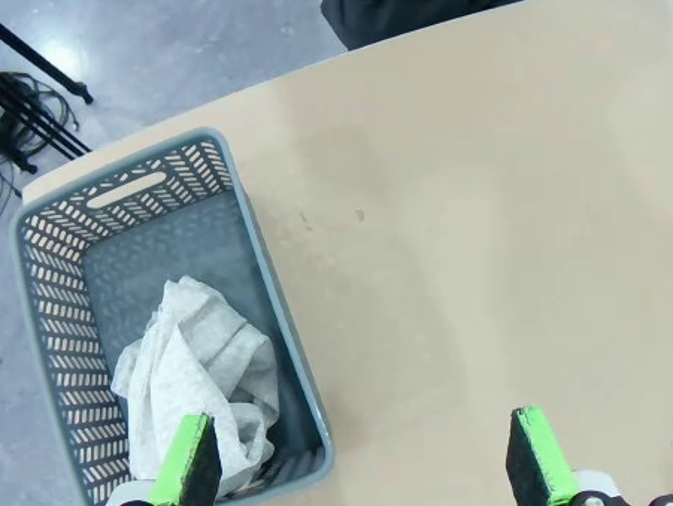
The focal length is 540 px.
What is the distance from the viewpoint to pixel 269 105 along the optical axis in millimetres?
586

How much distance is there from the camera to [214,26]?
1.635m

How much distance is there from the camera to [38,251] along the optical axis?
18.49 inches

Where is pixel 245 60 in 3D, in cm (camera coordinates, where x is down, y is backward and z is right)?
(-59.9, -159.3, -28.6)

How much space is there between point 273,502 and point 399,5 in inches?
27.74

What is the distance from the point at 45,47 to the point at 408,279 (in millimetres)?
1814

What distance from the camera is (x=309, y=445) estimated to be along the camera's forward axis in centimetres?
50.1

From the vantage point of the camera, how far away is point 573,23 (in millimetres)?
583

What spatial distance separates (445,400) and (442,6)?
59.3 centimetres

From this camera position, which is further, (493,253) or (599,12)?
(599,12)

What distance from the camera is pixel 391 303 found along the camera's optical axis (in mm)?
529

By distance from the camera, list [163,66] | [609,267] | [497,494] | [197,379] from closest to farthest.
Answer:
1. [197,379]
2. [497,494]
3. [609,267]
4. [163,66]

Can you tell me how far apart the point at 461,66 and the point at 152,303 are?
1.410ft

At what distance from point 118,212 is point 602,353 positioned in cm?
51.5

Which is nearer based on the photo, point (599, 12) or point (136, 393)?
point (136, 393)

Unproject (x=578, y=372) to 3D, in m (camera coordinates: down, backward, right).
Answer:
(0.122, -0.500, 0.245)

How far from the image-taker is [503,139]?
55.7 centimetres

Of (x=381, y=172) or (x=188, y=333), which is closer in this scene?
(x=188, y=333)

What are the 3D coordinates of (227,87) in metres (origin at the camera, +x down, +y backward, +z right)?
(-0.506, -1.576, -0.335)

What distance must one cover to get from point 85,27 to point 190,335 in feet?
5.714

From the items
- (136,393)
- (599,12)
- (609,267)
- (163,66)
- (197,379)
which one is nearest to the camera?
(197,379)

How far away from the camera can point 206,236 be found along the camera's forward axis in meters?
0.554

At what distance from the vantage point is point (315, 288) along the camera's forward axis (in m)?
0.538
